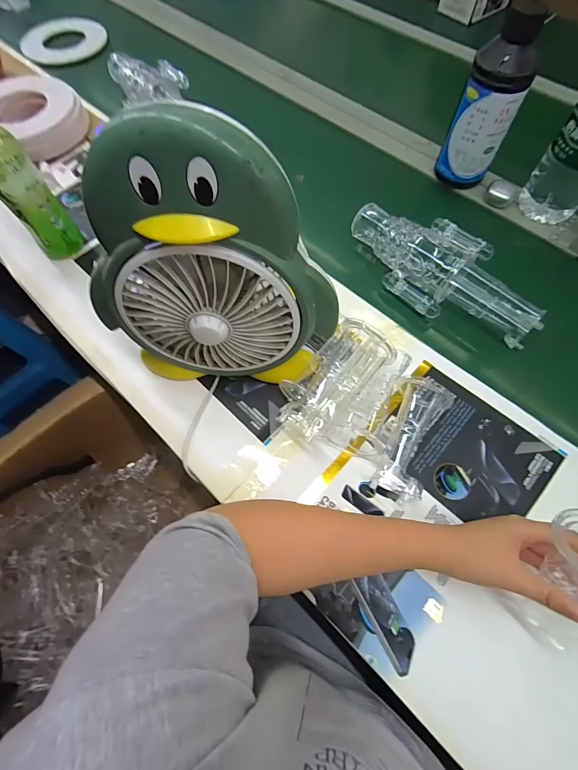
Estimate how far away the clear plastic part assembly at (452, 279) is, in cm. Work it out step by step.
Endpoints: (353, 220), (542, 328)
True size ≈ 31.7 cm
Size in the image = sqrt((542 - 353)^2 + (328 - 220)^2) = 218 px
Focal length ≈ 360 px
Depth = focal length * true size / size in the image = 360 * 31.7 / 218 = 52.3 cm
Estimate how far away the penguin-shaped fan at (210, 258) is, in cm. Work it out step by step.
Endpoints: (188, 101), (188, 380)
True size ≈ 27.7 cm
Size in the image = 380 - 101 = 279 px
Depth = focal length * true size / size in the image = 360 * 27.7 / 279 = 35.7 cm
